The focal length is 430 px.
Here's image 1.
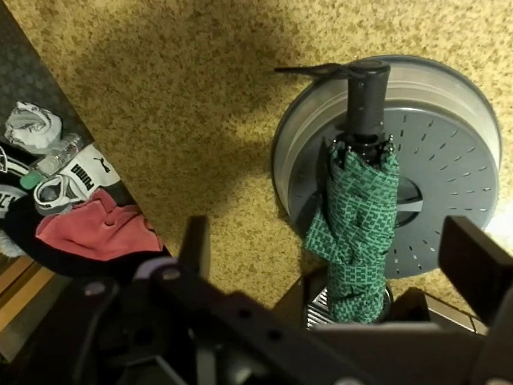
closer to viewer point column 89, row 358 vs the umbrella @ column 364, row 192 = point column 89, row 358
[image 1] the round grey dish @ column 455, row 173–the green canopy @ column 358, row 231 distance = 0.12 metres
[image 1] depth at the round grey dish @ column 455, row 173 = 0.42 metres
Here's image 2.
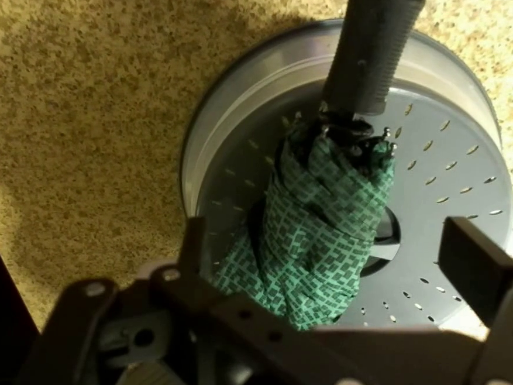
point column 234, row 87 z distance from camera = 0.30 metres
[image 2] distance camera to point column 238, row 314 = 0.09 metres
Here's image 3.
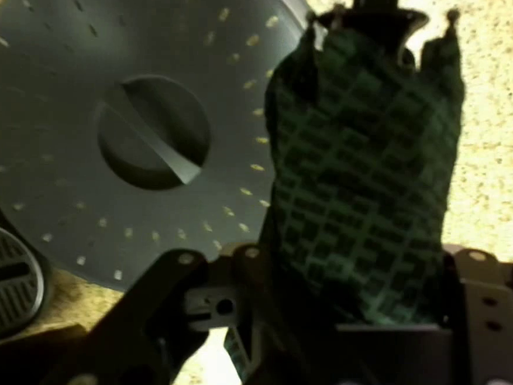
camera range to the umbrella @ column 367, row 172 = 0.10 metres
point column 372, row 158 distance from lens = 0.10 metres
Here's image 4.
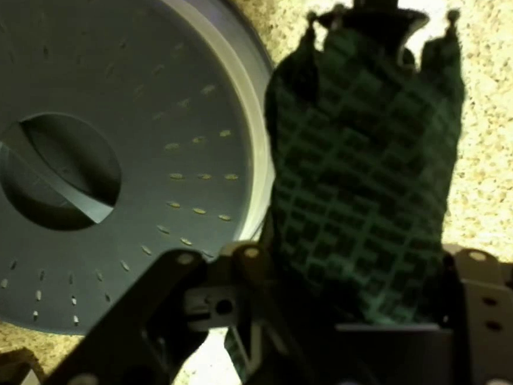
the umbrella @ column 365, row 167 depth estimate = 0.11 metres
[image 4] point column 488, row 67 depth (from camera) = 0.30 metres
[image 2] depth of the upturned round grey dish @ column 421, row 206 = 0.28 metres
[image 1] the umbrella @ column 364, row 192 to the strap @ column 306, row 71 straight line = 0.16 metres
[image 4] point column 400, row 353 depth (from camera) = 0.09 metres
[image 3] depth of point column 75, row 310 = 0.36 metres
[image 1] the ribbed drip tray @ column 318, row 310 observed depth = 0.56 metres
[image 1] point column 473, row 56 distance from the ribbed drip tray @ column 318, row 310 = 0.35 metres
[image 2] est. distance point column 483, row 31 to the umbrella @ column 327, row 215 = 0.20 metres
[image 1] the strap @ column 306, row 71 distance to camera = 0.46 metres
